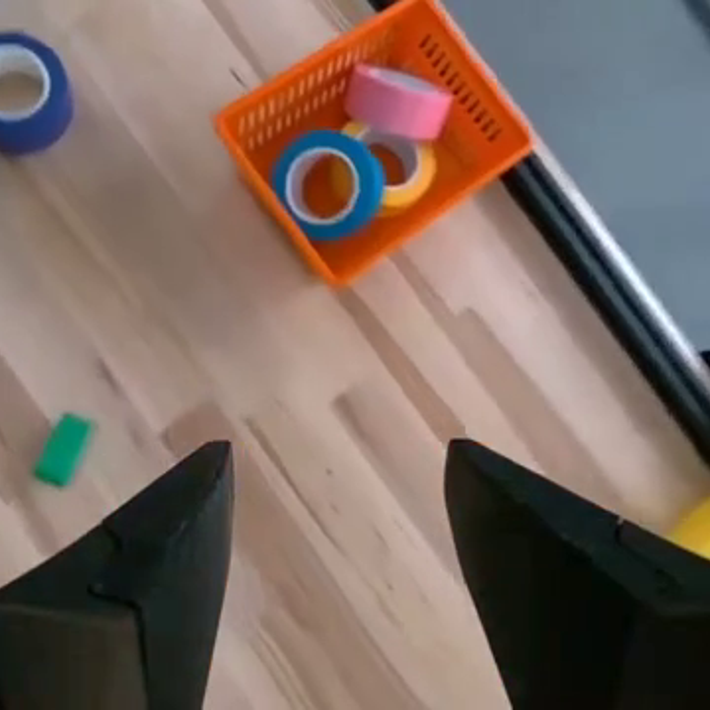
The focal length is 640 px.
<question>If the items were listed from top to bottom as they appear in the image, would the pink tape roll come after the green block at <71, 432>?</question>
<answer>no</answer>
<question>Suppose the image is rotated so its left edge becomes the top edge. Would the pink tape roll be above or below the green block at <71, 432>?</question>
<answer>below</answer>
<question>Turning the photo 90 degrees so its right edge becomes the bottom, would the pink tape roll be below or above the gripper?</question>
<answer>below</answer>
<question>If a horizontal line swept down the image from its top edge, which would it touch first, the green block at <71, 432> or the pink tape roll?</question>
<answer>the pink tape roll</answer>
